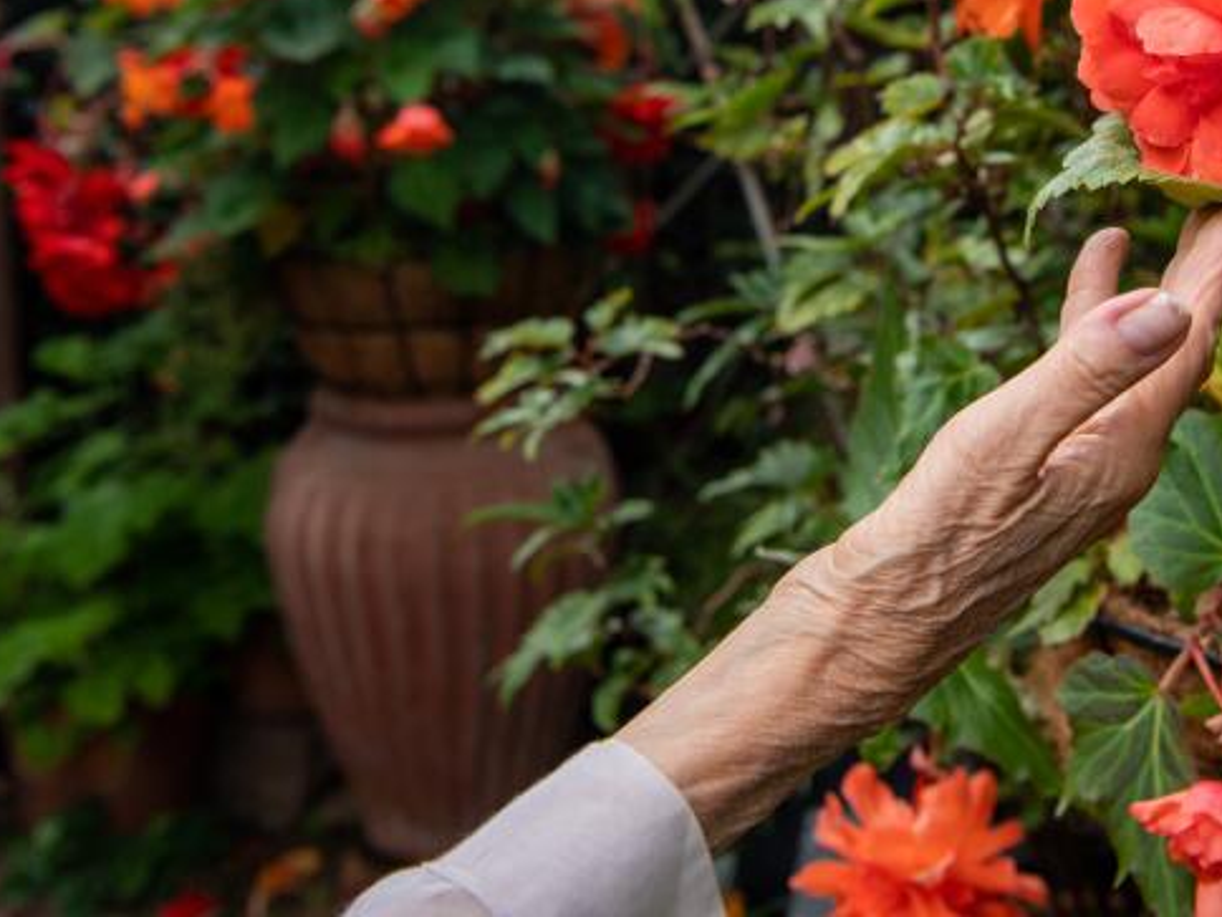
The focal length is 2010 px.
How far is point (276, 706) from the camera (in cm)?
221.3
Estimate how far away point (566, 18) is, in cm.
178.0
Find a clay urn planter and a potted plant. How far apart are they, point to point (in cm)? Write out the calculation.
Clay urn planter: pixel (420, 549), depth ≈ 176.4 cm
Potted plant: pixel (382, 223), depth ≈ 177.7 cm
Difference across the image ≈ 28.8 cm
Depth difference = 177.7 − 176.4 = 1.3 cm
Distance = √(difference across the image² + depth difference²) = √(28.8² + 1.3²) = 28.8 cm
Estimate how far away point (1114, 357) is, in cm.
58.7
